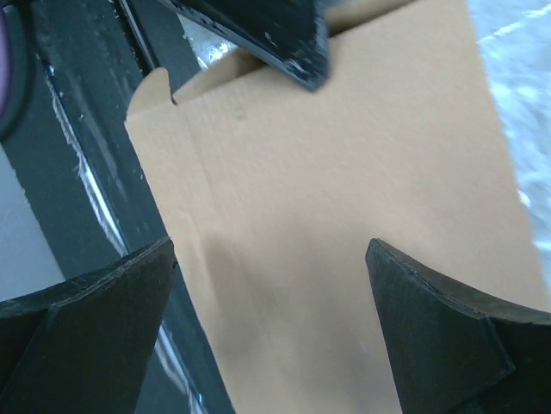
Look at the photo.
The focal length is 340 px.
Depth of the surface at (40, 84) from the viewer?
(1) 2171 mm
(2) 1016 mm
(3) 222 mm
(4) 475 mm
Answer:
(3)
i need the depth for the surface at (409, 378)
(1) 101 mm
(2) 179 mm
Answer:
(1)
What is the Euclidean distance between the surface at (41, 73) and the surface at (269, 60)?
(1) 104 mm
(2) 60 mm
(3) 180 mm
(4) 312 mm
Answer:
(3)
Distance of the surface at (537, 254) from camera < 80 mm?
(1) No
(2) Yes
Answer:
(1)
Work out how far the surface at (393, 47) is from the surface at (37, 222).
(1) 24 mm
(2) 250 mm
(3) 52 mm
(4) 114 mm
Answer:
(2)
